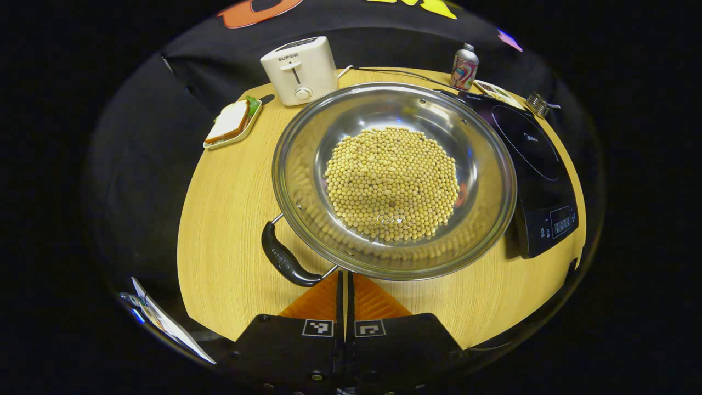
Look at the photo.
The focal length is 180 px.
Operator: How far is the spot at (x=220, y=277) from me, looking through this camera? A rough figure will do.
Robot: 19 cm.
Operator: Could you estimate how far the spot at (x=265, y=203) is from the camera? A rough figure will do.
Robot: 24 cm.
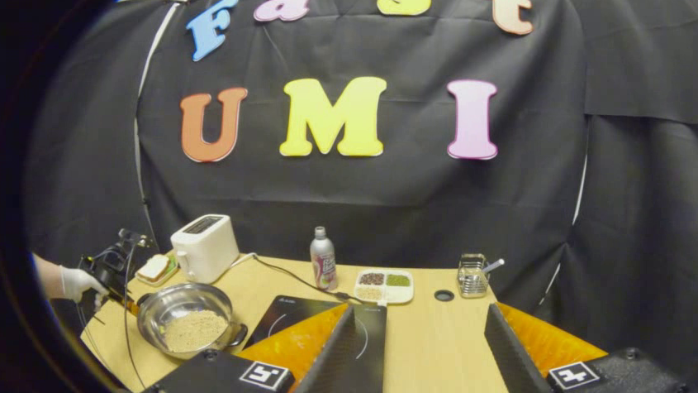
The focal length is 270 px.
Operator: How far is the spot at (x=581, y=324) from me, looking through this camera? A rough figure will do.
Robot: 56 cm.
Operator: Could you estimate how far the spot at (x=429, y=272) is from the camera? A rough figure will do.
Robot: 77 cm.
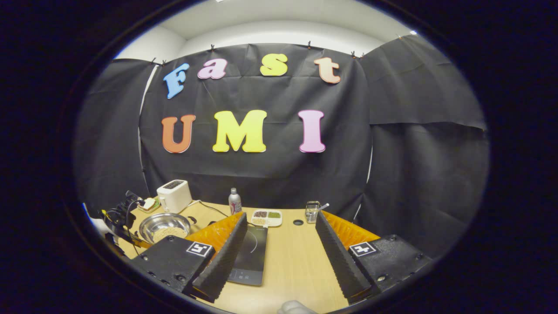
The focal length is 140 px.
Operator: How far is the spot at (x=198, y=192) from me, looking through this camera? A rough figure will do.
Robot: 89 cm.
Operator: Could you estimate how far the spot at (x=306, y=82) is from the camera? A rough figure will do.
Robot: 78 cm.
